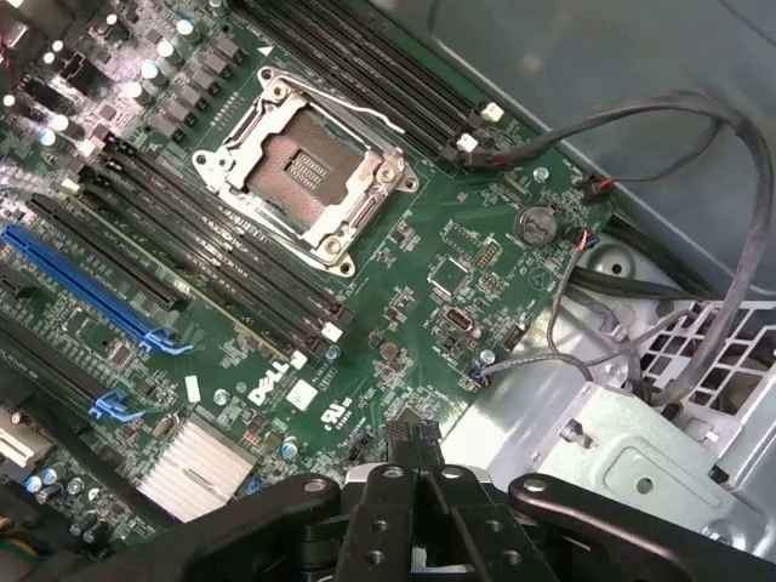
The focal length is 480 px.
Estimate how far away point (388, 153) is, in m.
0.25
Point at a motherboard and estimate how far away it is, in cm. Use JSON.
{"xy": [257, 269], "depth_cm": 24.4}
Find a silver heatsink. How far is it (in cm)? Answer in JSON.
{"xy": [203, 467], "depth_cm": 23.8}
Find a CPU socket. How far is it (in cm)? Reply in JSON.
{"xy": [300, 166], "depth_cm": 24.8}
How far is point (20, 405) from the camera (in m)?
0.22
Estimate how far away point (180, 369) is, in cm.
24.8
